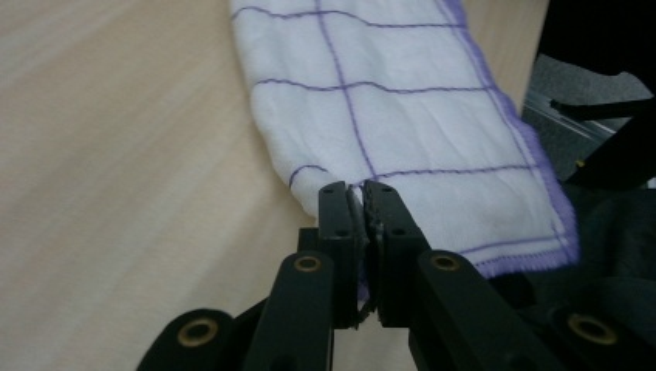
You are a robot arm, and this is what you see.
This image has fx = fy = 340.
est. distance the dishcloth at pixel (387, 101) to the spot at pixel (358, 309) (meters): 0.106
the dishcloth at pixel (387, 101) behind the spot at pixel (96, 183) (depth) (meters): 0.045
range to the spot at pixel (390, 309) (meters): 0.077
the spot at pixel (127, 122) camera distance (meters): 0.127
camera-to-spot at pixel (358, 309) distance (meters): 0.084
